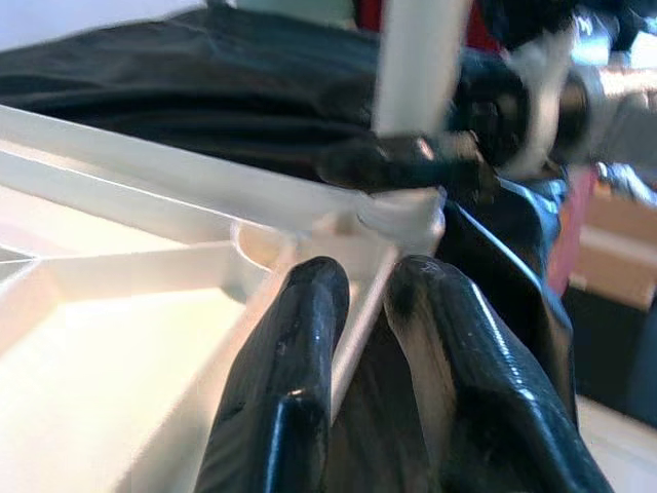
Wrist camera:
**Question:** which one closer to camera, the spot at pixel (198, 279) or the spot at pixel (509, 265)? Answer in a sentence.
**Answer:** The spot at pixel (198, 279) is closer to the camera.

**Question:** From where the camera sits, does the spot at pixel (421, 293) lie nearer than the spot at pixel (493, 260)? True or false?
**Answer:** True.

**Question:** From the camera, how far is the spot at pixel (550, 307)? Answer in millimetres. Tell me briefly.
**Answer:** Looks like 224 millimeters.

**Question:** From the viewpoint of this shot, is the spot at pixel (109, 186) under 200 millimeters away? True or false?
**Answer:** False.

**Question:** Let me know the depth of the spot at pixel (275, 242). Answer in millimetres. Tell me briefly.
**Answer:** 219 millimeters from the camera.

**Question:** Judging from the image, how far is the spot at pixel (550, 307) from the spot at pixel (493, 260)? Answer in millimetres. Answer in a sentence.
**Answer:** I get 41 millimeters.

